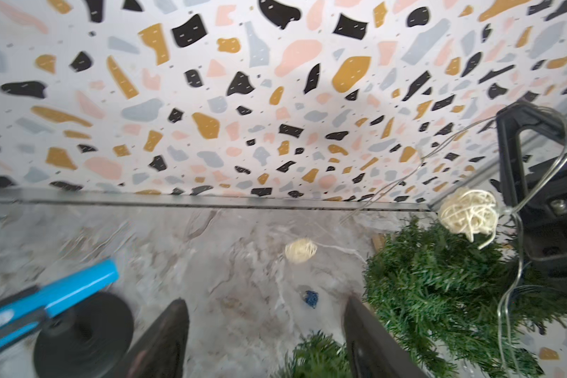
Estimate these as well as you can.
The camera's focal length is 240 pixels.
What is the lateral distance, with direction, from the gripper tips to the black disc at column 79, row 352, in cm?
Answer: left by 25.2 cm
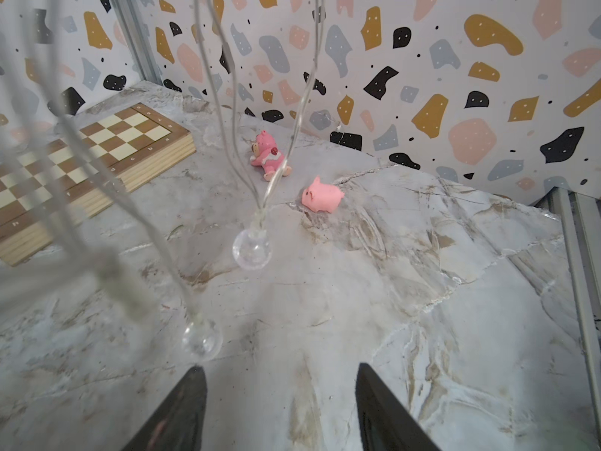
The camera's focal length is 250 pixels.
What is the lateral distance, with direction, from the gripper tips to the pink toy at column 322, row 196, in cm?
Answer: right by 4.6 cm
